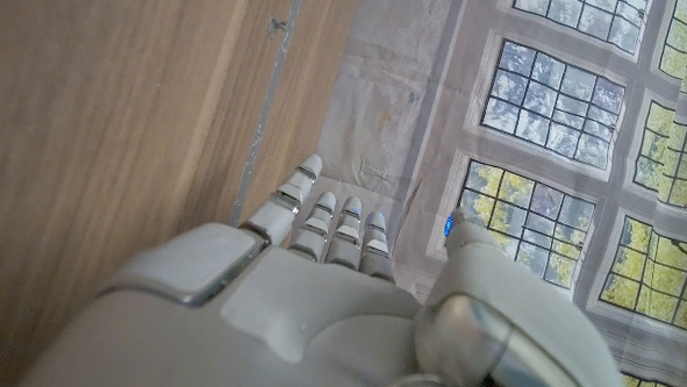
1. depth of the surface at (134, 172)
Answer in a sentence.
The surface at (134, 172) appears at a camera distance of 13.3 cm.
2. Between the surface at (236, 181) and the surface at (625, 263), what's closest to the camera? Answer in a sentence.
Of the surface at (236, 181) and the surface at (625, 263), nearest the camera position is the surface at (236, 181).
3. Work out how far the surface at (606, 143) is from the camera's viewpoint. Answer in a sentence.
From the viewpoint of this photo, the surface at (606, 143) is 49.2 cm away.
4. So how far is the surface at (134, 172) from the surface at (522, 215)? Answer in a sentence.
From the surface at (134, 172) to the surface at (522, 215) it is 56.8 cm.
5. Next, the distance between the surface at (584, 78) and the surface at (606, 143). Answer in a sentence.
The vector from the surface at (584, 78) to the surface at (606, 143) has a length of 12.8 cm.
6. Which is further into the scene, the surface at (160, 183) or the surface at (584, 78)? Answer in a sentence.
Seen from the camera, of the surface at (160, 183) and the surface at (584, 78) the further one is the surface at (584, 78).
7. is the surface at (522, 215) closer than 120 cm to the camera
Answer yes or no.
Yes.
